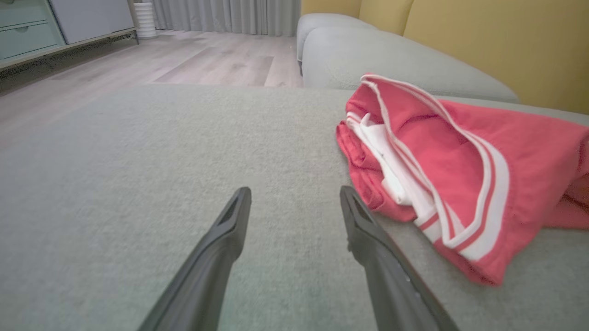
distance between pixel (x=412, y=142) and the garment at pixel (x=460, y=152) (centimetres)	3.9
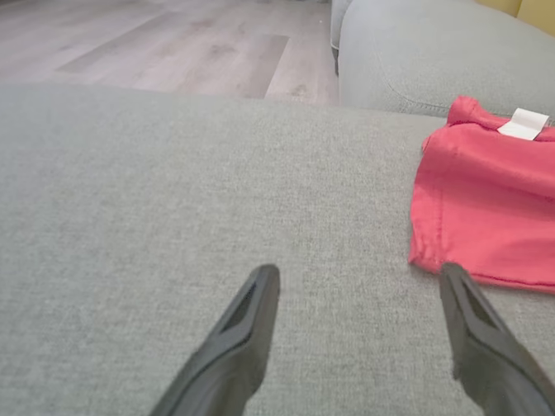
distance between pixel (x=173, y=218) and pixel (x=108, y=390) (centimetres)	9.3
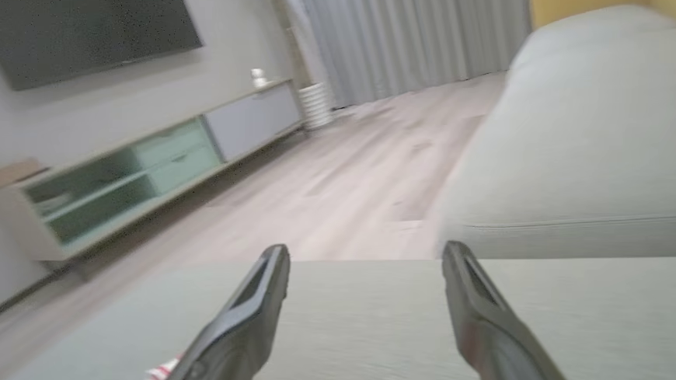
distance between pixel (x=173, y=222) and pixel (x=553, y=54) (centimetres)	200.0
